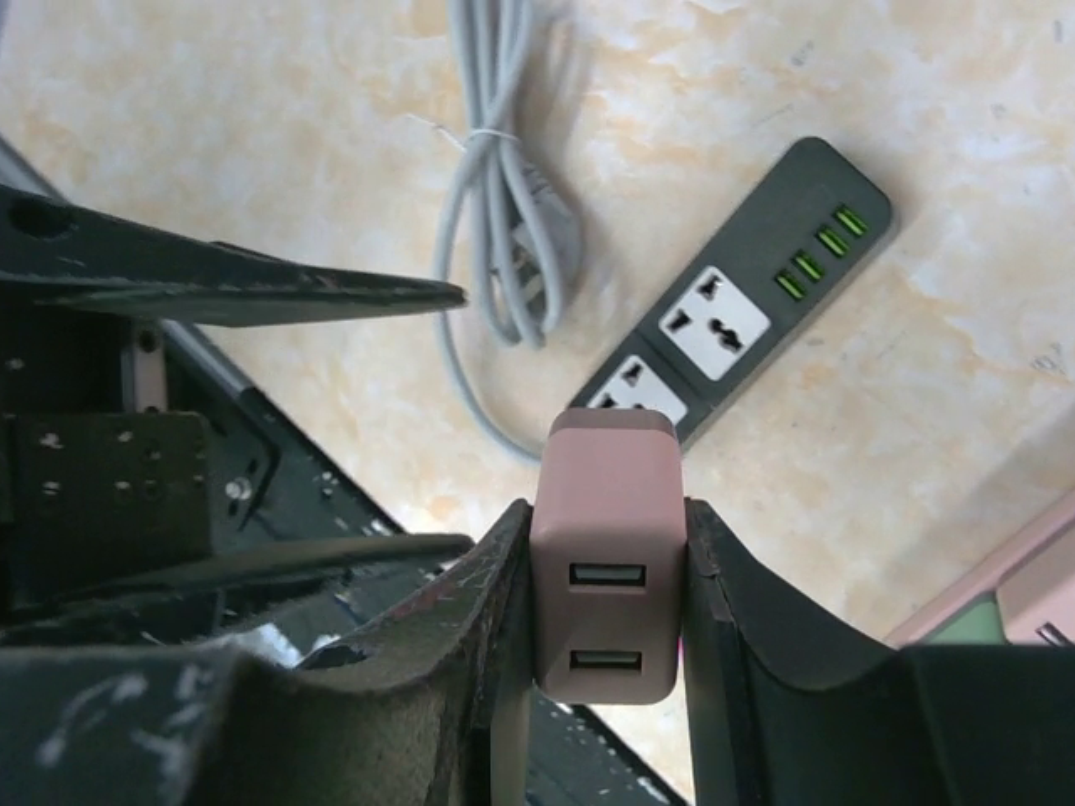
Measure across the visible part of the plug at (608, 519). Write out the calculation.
True size: about 5.5 cm
Edge pixels: (608, 408), (608, 702)
Apparent size = 702 - 408 = 294 px
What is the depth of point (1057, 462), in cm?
27.5
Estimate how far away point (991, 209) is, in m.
0.272
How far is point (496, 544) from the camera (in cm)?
11.1
